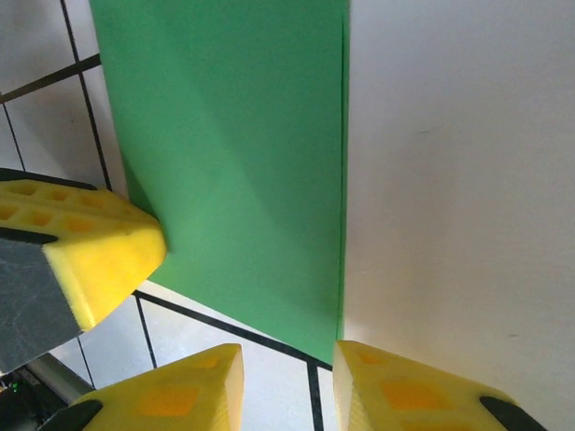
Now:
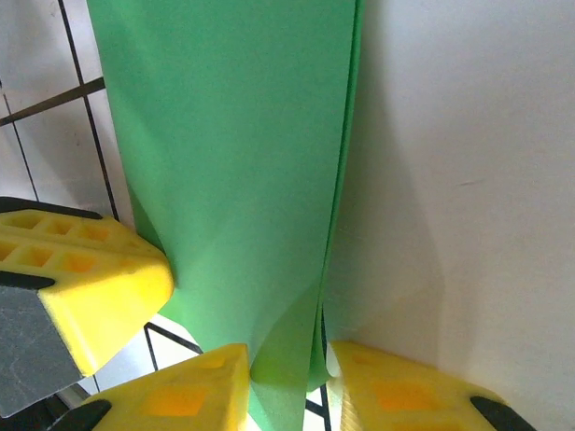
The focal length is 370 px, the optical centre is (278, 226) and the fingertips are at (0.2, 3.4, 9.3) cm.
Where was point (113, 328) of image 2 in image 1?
[112, 287]
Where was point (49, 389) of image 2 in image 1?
[49, 344]
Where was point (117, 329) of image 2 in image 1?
[114, 286]
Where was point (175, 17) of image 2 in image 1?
out of view
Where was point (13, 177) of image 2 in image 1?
[2, 157]
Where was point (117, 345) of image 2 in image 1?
[114, 301]
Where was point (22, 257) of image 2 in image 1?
[24, 217]
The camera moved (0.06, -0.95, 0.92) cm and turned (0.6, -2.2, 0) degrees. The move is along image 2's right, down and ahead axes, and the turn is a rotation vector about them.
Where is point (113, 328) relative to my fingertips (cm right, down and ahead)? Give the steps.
Match in image 1: (112, 287)
Lens distortion: small
With the camera's turn undone = (112, 287) rotated by (-0.6, 2.2, 0) degrees = (129, 290)
Parallax in y = 290 - 328 = -38 px
Pixels from centre = 290 - 226 = 64 px
Depth = (focal length * move down - pixels from centre * move ahead) / parallax = (370 * (-0.95) - 64 * 0.92) / (-38) = (-351.5 - 58.88) / (-38) = -410.38 / (-38) = 10.8 cm
Right of the camera = (x - centre x) * depth / focal length = (113 - 278) * 10.8 / 370 = -4.8 cm
Down from the camera = (y - centre y) * depth / focal length = (328 - 226) * 10.8 / 370 = 3.0 cm
From the fingertips = (right, down, depth) - fingertips = (-4.8, 3.0, 10.8) - (0.2, 3.4, 9.3) = (-5.0, -0.4, 1.5) cm
Is that point where the fingertips would close? no
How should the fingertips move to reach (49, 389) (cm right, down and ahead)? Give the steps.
Match in image 1: (49, 344)
Lens distortion: small
With the camera's turn undone = (49, 344) rotated by (-0.6, 2.2, 0) degrees = (67, 346)
Parallax in y = 346 - 389 = -43 px
Pixels from centre = 346 - 226 = 120 px
Depth = (focal length * move down - pixels from centre * move ahead) / parallax = (370 * (-0.95) - 120 * 0.92) / (-43) = (-351.5 - 110.4) / (-43) = -461.9 / (-43) = 10.7 cm
Right of the camera = (x - centre x) * depth / focal length = (49 - 278) * 10.7 / 370 = -6.6 cm
Down from the camera = (y - centre y) * depth / focal length = (389 - 226) * 10.7 / 370 = 4.7 cm
From the fingertips = (right, down, depth) - fingertips = (-6.6, 4.7, 10.7) - (0.2, 3.4, 9.3) = (-6.8, 1.3, 1.4) cm
Is that point where the fingertips would close? no
